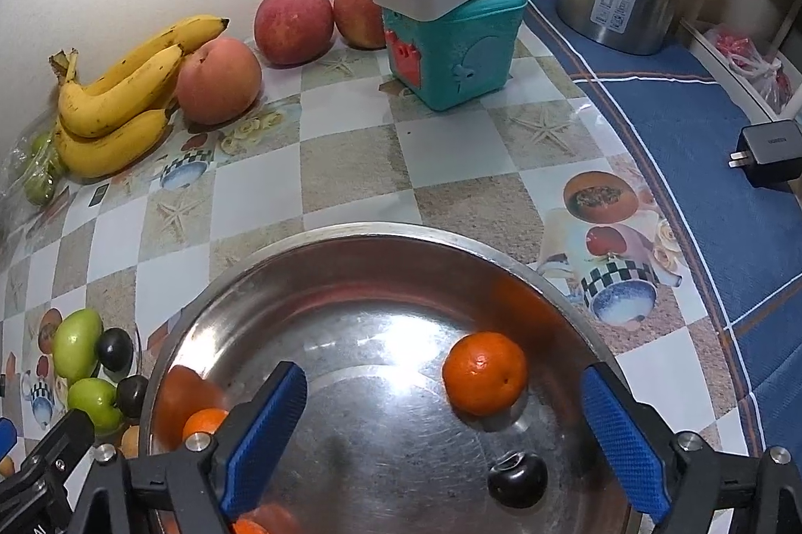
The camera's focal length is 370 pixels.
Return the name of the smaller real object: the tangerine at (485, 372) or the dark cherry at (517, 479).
The dark cherry.
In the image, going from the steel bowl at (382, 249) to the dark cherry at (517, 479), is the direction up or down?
Down.
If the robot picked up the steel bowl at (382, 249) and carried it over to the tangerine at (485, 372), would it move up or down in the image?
Down.
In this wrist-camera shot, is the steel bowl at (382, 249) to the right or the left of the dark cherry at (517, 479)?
Left.
